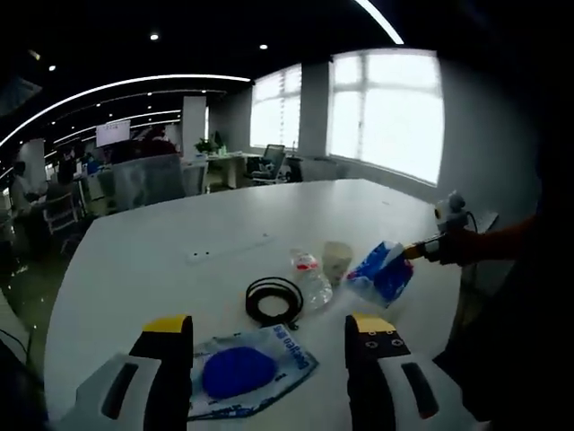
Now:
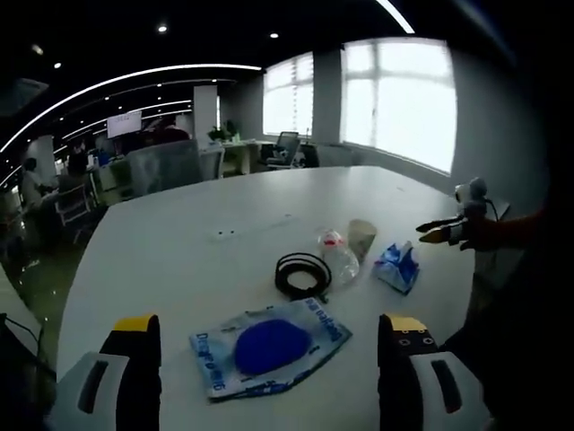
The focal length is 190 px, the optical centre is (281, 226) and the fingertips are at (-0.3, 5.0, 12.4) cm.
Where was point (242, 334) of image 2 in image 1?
[210, 359]
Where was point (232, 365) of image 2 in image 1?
[200, 388]
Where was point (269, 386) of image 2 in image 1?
[234, 410]
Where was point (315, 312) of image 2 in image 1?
[283, 339]
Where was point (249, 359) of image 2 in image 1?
[216, 383]
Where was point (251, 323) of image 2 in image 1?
[219, 349]
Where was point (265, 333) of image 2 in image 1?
[231, 360]
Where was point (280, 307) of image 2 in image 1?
[248, 334]
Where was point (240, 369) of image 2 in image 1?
[208, 392]
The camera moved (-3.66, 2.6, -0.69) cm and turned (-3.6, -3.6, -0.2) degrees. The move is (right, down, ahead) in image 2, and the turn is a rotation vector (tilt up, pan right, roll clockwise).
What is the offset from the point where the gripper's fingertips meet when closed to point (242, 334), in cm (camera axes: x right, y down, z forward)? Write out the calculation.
Match in image 1: (210, 359)
Lens distortion: too large to triangulate
Depth by eye ≈ 25.6 cm
Right of the camera ≈ -6.0 cm
Down from the camera ≈ 16.7 cm
Offset = (right, down, depth) - fingertips = (-6.0, 16.7, 25.6) - (-0.3, 5.0, 12.4) = (-5.7, 11.7, 13.2) cm
Is that point where the fingertips would close? no
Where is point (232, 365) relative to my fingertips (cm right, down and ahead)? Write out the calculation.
Match in image 1: (200, 388)
Lens distortion: too large to triangulate
Depth by eye ≈ 20.7 cm
Right of the camera ≈ -6.8 cm
Down from the camera ≈ 19.3 cm
Offset = (right, down, depth) - fingertips = (-6.8, 19.3, 20.7) - (-0.3, 5.0, 12.4) = (-6.5, 14.3, 8.3) cm
Is that point where the fingertips would close? no
